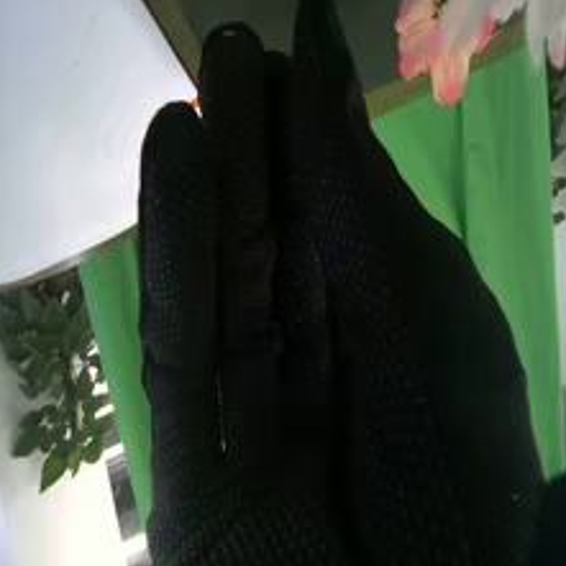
As far as I can tell, the spot at x=554, y=390 is 45.2 inches from the camera.
With the spot at x=503, y=203 set to zero depth, the spot at x=57, y=329 sits at 46.5 inches.
The spot at x=106, y=262 has a depth from the camera of 48.6 inches.
In terms of distance to the camera, between the spot at x=498, y=113 and the spot at x=70, y=198 the larger belongs to the spot at x=498, y=113.
